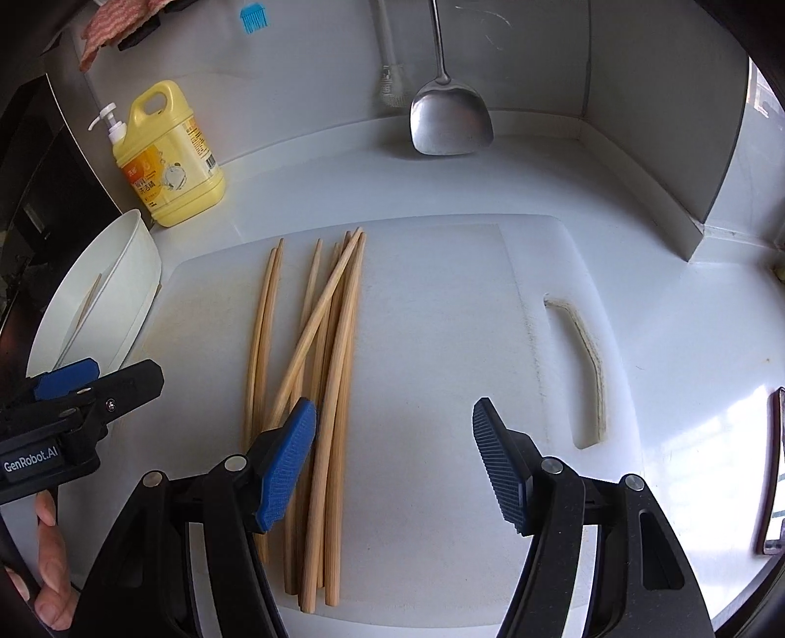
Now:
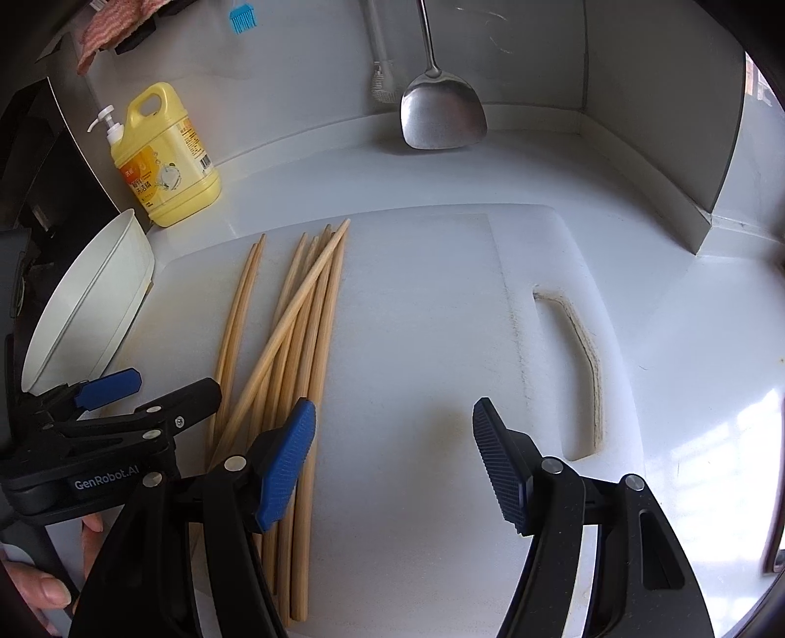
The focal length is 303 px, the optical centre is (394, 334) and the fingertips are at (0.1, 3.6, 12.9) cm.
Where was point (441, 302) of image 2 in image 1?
[462, 309]
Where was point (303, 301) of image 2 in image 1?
[326, 306]
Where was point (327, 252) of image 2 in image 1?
[346, 259]
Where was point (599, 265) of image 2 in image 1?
[602, 273]
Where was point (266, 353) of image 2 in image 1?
[300, 355]
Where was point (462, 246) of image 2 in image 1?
[478, 256]
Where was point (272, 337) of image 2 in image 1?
[301, 340]
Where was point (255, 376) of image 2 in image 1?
[291, 378]
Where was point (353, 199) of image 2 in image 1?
[365, 204]
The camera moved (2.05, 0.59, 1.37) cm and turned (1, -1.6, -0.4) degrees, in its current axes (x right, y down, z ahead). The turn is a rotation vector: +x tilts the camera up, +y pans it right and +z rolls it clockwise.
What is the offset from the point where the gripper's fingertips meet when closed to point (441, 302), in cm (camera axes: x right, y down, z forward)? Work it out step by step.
In image 1: (462, 309)
Lens distortion: small
Without the rotation = (462, 309) rotated by (-1, 1.6, 0.4) degrees = (471, 315)
Shift in x = 471 − 441 = 30 px
Pixels from centre = 471 − 394 = 77 px
Depth = (focal length × move right − pixels from centre × move ahead) / shift = (303 × 2.05 − 77 × 1.37) / 30 = (621.15 − 105.49) / 30 = 515.66 / 30 = 17.2 cm
Right of the camera = (x − centre x) × depth / focal length = (441 − 394) × 17.2 / 303 = 2.7 cm
Down from the camera = (y − centre y) × depth / focal length = (302 − 334) × 17.2 / 303 = -1.8 cm
Offset = (right, down, depth) − fingertips = (2.7, -1.8, 17.2) − (0.1, 3.6, 12.9) = (2.6, -5.4, 4.3) cm
If I closed now, would that point be between the fingertips? no
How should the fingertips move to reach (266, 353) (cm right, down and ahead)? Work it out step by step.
In image 1: (300, 355)
Lens distortion: too large to triangulate
Depth ≈ 15.3 cm
Right of the camera ≈ -6.9 cm
Down from the camera ≈ 1.0 cm
Offset = (right, down, depth) − fingertips = (-6.9, 1.0, 15.3) − (0.1, 3.6, 12.9) = (-7.0, -2.6, 2.4) cm
If I closed now, would that point be between the fingertips? no
